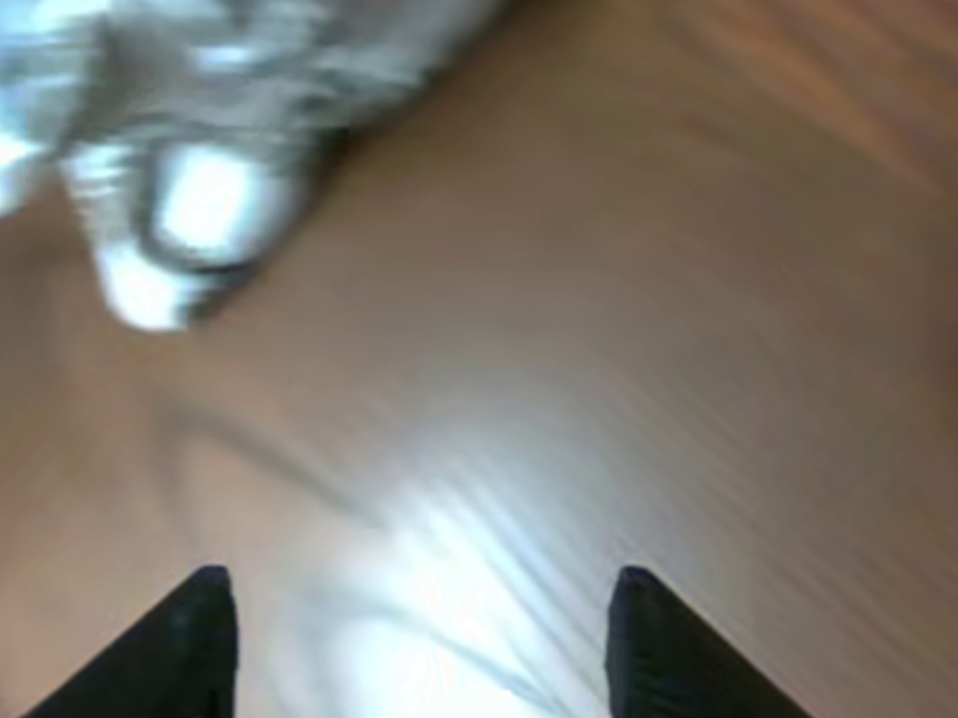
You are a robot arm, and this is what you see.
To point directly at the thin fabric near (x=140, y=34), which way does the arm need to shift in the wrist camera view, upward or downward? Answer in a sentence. Move up in the image.
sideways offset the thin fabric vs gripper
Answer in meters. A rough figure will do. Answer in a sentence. It comes to 0.07 m to the left.
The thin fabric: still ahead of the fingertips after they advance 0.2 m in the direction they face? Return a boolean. False
